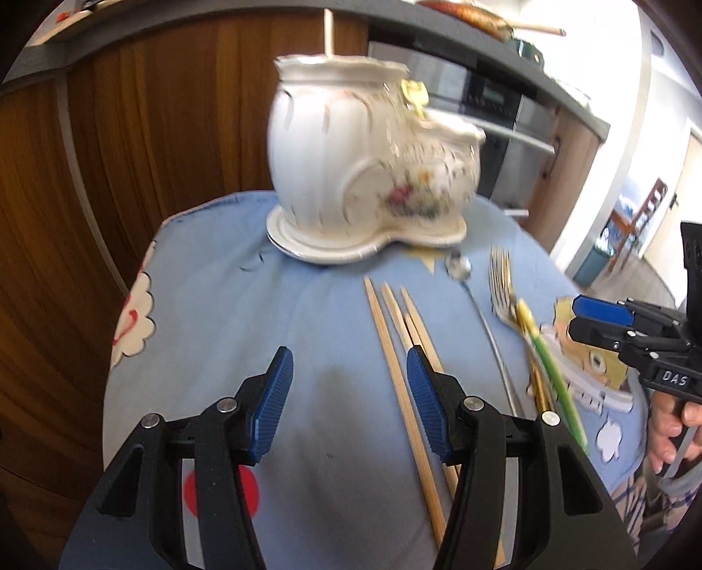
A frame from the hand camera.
Q1. What depth does the camera see the gold fork at (x=502, y=281) at, in centimeters? Just the number.
A1. 22

Q2. Quick one: depth of the cloth at (x=263, y=316), in centimeters? Just the number.
A2. 17

Q3. Could you estimate how far the white floral two-pot ceramic holder at (x=351, y=176) is from the camera, in centimeters? Just the number.
A3. 15

Q4. Given point (x=292, y=113) and the spoon at (x=458, y=265), return the one closer to the camera.
A4. point (x=292, y=113)

Q5. How far off is point (x=349, y=379) from whoever took this picture, in centimeters? Just the number.
A5. 15

